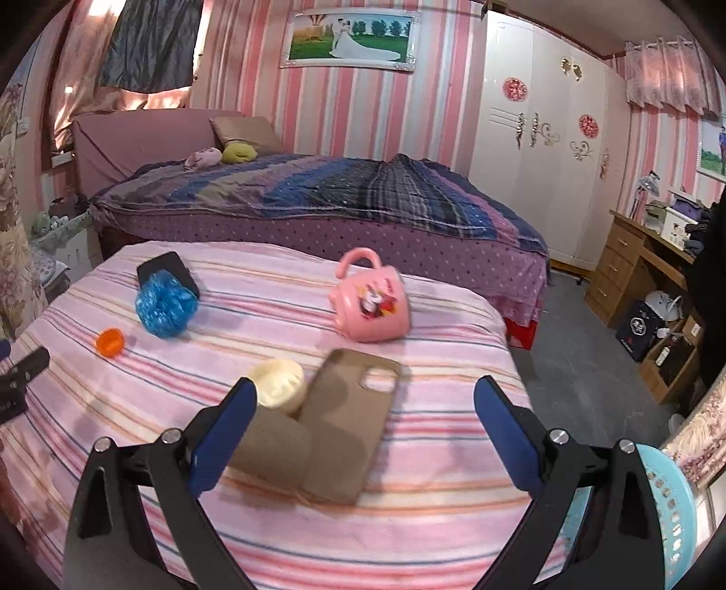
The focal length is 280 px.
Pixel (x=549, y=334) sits 125.6 centimeters from the camera.
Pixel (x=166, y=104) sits 136.8 centimeters from the camera.
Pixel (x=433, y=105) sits 216.2 centimeters from the camera.
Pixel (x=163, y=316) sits 25.1 centimeters from the camera.
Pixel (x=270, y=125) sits 239.5 centimeters from the camera.
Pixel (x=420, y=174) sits 166.7 centimeters from the camera.
